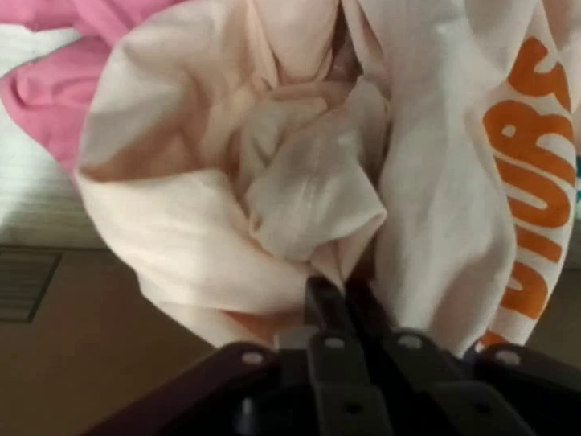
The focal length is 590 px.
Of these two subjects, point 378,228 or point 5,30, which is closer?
point 378,228

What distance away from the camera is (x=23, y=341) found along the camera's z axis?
0.851 feet

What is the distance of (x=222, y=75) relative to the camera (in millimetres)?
183

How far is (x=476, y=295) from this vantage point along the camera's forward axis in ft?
0.506

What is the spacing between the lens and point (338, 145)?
16.3 cm

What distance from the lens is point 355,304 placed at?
155 mm

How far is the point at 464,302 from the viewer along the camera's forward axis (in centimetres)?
15.5

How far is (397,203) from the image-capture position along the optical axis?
0.157 m

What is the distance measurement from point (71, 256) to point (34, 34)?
0.415 ft

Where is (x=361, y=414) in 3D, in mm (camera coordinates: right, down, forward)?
(11, 32, 96)

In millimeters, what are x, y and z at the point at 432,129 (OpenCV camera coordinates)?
(37, -23, 161)

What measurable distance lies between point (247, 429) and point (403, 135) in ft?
0.288

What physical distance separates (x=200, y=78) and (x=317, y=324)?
0.084 m

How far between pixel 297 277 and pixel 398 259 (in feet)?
0.091

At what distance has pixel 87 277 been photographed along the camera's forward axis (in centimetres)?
32.2

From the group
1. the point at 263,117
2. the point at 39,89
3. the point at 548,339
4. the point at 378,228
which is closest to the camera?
the point at 378,228

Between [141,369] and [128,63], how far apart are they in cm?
14.3

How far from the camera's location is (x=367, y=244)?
161 mm

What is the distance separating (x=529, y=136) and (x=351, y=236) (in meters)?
0.081

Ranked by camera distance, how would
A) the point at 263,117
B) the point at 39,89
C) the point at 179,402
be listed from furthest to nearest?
the point at 39,89, the point at 263,117, the point at 179,402

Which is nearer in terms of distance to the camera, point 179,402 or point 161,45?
point 179,402

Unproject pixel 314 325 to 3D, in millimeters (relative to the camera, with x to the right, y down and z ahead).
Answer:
(6, 27, 147)
